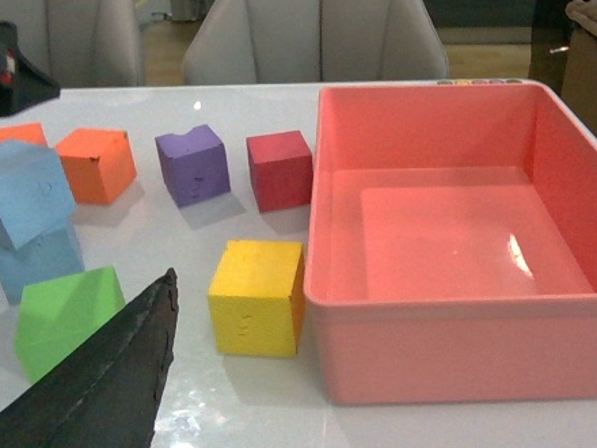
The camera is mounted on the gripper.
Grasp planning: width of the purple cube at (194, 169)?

The estimated width of the purple cube at (194, 169) is 0.070m.

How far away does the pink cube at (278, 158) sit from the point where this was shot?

In this image, the depth of the pink cube at (278, 158) is roughly 0.548m.

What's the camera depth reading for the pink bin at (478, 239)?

Looking through the camera, the pink bin at (478, 239) is about 0.527m away.

